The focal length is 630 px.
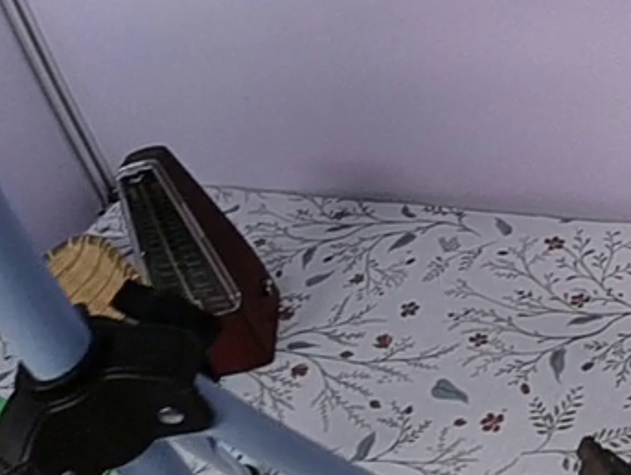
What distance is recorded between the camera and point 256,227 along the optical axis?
719 mm

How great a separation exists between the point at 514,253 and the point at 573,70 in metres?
0.172

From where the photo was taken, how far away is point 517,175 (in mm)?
580

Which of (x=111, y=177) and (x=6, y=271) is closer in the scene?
(x=6, y=271)

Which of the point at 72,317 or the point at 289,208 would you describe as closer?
the point at 72,317

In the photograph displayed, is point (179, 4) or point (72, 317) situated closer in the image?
point (72, 317)

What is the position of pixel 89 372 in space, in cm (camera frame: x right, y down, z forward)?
(-5.2, 3.2, 13.7)

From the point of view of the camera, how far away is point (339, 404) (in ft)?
1.594

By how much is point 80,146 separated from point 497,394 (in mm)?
706

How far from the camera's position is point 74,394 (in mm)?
134

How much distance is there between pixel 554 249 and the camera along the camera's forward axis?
53.9 cm

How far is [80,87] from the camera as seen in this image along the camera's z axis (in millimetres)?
830

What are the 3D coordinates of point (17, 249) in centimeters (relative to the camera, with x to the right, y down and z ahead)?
(-6.3, 0.3, 12.4)

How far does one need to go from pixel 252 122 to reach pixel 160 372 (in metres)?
0.590

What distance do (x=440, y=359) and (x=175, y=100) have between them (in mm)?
462

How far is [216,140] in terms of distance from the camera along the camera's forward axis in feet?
2.500

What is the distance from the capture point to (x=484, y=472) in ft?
1.306

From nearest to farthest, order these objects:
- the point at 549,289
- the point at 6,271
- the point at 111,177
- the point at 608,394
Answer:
the point at 6,271 < the point at 608,394 < the point at 549,289 < the point at 111,177

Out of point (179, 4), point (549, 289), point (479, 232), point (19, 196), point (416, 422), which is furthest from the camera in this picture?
point (19, 196)

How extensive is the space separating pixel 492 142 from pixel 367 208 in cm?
16.3

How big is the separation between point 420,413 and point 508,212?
0.817 ft

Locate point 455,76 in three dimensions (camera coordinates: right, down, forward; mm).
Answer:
(127, -144, 545)

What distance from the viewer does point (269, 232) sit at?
69.8 cm
